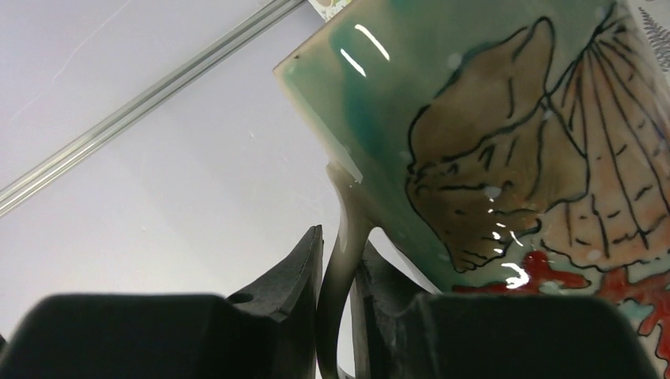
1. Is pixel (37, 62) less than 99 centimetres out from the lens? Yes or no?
yes
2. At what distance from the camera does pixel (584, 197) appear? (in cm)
10 centimetres
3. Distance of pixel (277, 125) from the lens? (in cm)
76 centimetres
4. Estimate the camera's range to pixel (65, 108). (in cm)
63 centimetres
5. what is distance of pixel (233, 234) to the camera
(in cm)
73 centimetres
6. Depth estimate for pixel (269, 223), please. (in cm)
73 centimetres
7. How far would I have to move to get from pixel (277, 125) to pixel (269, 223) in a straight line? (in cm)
22 centimetres
